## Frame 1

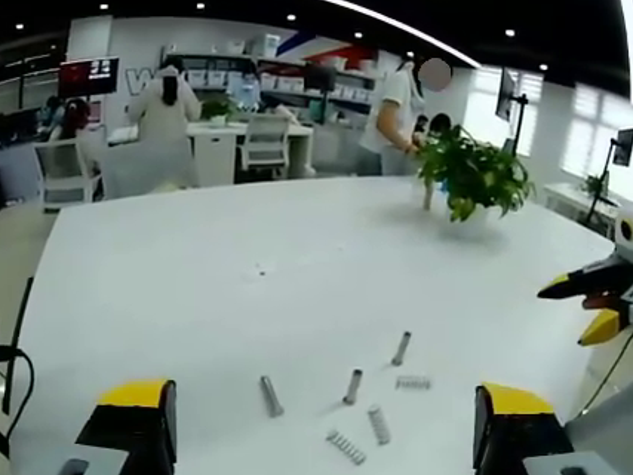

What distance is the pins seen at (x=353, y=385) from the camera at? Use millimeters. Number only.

342

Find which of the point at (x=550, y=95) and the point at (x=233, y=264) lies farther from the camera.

point at (x=550, y=95)

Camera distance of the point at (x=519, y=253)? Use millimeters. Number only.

872

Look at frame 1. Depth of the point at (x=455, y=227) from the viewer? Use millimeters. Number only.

950

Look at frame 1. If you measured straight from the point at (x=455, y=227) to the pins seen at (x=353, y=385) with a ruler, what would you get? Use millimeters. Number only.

763

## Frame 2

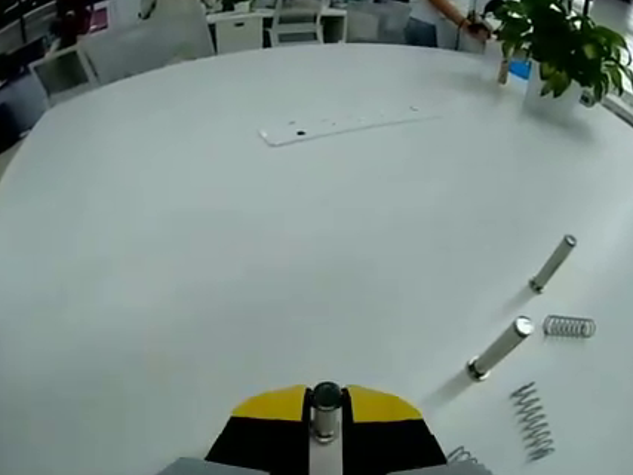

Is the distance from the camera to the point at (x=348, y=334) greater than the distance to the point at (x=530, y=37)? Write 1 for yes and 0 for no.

0

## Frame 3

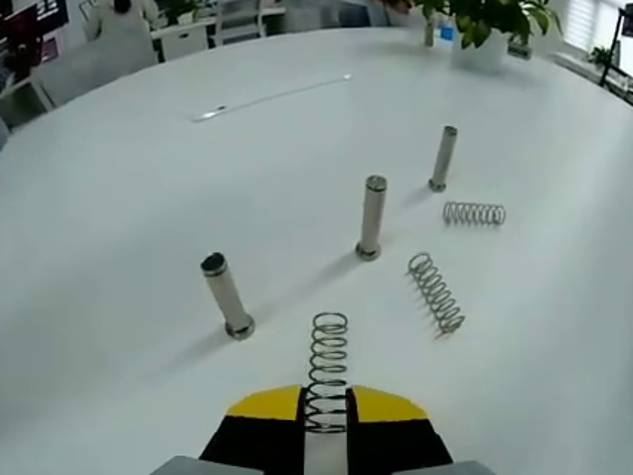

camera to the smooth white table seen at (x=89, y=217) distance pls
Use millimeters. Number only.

249

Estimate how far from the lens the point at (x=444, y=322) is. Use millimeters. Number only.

169

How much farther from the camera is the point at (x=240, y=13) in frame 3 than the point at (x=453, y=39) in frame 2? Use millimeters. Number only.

1169

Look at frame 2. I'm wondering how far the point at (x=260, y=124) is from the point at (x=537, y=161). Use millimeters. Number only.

421

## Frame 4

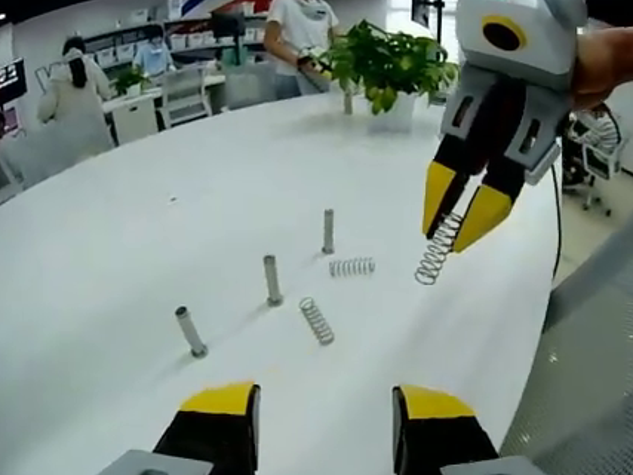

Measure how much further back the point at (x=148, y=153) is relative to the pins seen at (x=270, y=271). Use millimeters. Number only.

499

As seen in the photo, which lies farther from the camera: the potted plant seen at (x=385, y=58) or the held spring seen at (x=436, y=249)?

potted plant

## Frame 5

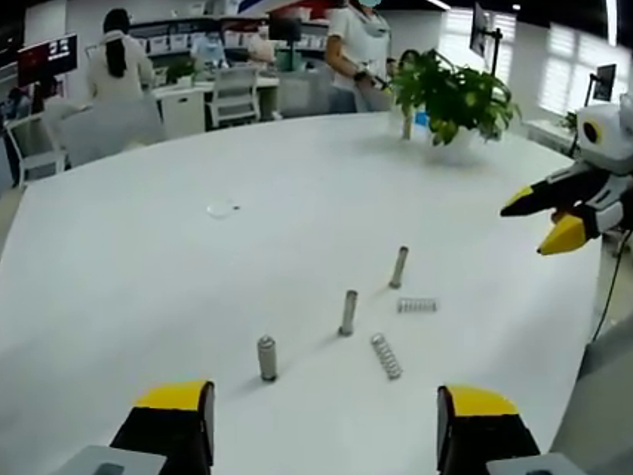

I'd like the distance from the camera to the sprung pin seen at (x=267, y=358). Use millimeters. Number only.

252

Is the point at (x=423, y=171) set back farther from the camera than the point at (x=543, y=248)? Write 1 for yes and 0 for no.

1

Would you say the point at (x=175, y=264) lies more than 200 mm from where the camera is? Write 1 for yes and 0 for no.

1

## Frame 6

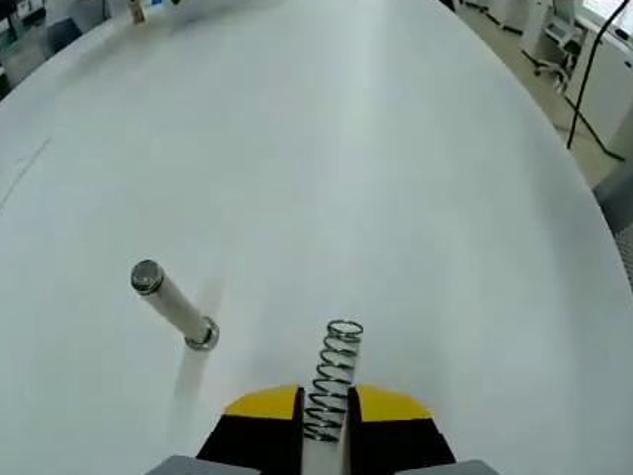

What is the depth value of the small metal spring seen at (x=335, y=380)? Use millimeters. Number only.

122

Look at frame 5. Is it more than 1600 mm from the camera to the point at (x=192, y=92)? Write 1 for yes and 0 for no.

1

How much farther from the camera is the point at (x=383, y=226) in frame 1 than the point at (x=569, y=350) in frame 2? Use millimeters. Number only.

758

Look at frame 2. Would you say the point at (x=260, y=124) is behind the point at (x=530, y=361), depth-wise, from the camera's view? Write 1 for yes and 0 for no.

1

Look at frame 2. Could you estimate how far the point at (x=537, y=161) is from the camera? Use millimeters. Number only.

390

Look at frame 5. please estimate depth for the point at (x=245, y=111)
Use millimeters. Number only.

2947

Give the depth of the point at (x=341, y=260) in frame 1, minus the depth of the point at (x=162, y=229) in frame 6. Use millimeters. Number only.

531

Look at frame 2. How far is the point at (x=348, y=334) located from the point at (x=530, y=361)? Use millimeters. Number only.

134

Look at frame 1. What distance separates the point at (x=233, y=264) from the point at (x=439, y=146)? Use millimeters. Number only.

689

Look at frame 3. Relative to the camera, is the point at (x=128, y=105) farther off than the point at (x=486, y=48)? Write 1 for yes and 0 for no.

0

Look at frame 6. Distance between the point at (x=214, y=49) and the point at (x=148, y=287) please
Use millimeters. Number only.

383

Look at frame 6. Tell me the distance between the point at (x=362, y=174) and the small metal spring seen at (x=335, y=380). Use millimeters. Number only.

124

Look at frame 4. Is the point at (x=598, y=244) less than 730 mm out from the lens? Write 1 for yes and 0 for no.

0

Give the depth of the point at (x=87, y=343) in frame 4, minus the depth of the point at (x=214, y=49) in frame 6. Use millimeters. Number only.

-88

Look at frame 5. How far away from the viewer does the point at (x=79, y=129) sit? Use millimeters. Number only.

860

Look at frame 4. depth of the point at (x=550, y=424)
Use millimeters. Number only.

182

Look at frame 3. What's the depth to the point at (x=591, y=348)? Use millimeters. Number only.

141

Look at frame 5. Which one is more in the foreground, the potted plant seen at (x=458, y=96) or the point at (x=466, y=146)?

potted plant seen at (x=458, y=96)

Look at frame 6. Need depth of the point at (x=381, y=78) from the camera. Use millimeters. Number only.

275

